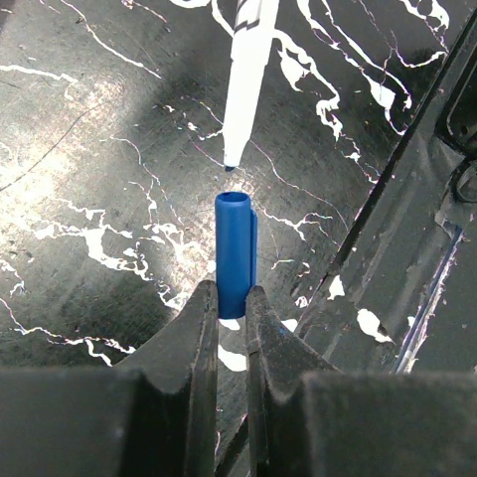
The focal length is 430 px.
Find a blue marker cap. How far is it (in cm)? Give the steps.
Pixel: (236, 229)
Opposite edges: (235, 192), (237, 317)
Size in the image = sqrt((237 - 235)^2 + (317 - 192)^2) = 125 px
Physical size: about 4.0 cm
Depth = focal length * physical size / size in the image = 430 * 4.0 / 125 = 13.8 cm
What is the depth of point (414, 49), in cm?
27.2
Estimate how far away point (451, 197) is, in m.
0.28
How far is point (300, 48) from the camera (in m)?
0.24
